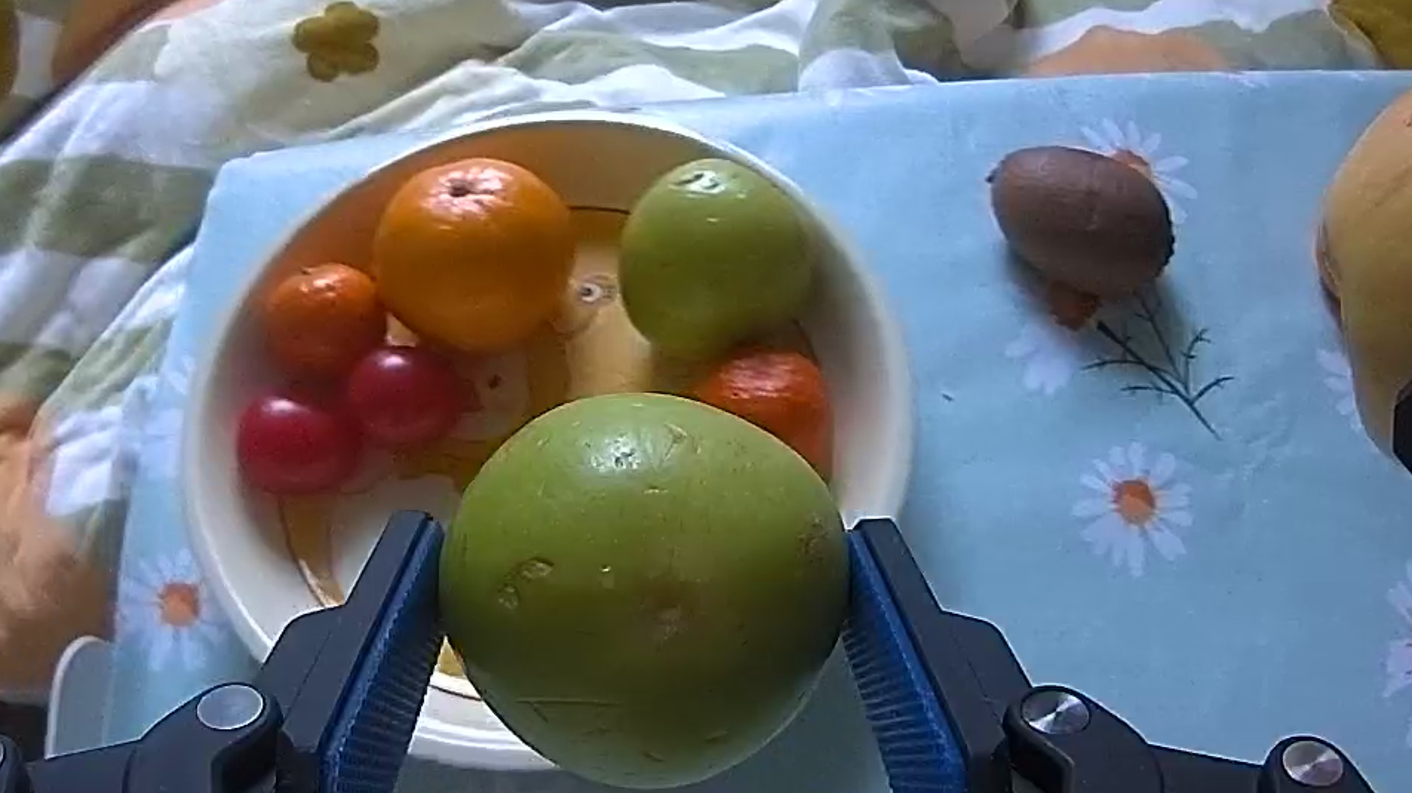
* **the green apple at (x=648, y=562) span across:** 0.047 m
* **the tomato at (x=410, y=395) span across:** 0.031 m
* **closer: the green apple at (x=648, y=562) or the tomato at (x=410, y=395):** The green apple
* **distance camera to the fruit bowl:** 0.228 m
